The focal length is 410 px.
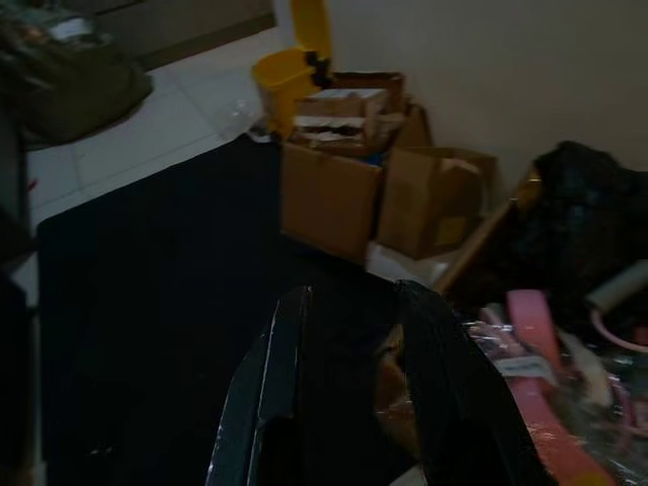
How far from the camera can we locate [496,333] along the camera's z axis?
51.7 cm

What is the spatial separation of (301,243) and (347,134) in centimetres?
34.1

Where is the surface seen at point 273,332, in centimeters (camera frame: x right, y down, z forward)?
(-1.0, 2.0, 8.6)

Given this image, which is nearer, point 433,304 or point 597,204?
point 433,304

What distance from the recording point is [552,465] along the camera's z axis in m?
0.396

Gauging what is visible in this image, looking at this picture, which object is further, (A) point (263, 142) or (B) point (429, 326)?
(A) point (263, 142)

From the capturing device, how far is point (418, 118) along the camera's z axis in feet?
3.245

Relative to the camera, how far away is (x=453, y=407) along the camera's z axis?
0.069m

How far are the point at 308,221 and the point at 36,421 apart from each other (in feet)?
2.335

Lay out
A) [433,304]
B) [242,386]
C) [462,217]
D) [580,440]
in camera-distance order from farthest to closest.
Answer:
[462,217] → [580,440] → [433,304] → [242,386]

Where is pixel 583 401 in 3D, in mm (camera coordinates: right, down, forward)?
(289, 182, 458)

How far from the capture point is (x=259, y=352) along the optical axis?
3.27 inches

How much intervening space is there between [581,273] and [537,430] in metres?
0.246

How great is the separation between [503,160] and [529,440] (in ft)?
3.029

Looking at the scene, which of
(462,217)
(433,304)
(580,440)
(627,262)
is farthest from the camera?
(462,217)

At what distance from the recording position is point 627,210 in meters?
0.559

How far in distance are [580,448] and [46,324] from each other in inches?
44.40

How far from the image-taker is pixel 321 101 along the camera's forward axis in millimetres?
934

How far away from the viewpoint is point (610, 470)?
0.401 m

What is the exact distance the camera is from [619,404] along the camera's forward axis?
473 mm

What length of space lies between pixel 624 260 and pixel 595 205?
0.267 ft

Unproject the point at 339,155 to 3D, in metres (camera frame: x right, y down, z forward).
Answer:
(0.038, -0.182, 0.925)

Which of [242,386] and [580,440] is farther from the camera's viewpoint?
[580,440]
